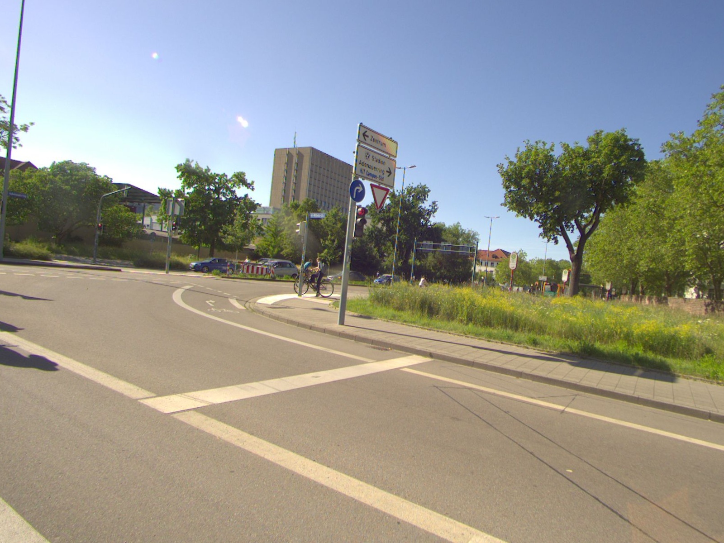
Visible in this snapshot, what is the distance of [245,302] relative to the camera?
1637 centimetres

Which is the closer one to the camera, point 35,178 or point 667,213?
point 667,213

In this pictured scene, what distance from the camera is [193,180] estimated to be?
53.9m

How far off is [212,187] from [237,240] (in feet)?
48.1

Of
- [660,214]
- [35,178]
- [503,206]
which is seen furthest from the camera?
[35,178]

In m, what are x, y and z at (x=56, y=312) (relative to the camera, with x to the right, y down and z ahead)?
(-6.33, 0.83, 9.74)

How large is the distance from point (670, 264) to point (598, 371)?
41224mm

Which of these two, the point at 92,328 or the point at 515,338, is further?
the point at 515,338

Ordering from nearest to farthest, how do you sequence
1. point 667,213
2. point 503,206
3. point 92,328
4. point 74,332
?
point 74,332, point 92,328, point 503,206, point 667,213

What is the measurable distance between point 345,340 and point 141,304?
6.15 meters

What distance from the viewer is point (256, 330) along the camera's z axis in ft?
35.0

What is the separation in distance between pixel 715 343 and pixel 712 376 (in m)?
3.51

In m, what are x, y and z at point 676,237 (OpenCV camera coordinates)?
(25.32, -2.62, 34.38)

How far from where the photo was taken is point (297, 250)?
71.8 metres

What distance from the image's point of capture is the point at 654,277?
56868 millimetres

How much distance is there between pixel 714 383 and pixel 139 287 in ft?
57.1

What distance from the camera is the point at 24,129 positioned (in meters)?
61.2

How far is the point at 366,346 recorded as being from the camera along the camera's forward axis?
10119 millimetres

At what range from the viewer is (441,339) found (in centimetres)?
1152

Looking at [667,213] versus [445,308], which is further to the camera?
[667,213]

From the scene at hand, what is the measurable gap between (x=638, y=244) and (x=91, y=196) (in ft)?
160

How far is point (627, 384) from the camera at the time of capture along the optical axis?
8175mm

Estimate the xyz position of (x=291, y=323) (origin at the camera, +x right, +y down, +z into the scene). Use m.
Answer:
(-1.90, 1.37, 12.30)
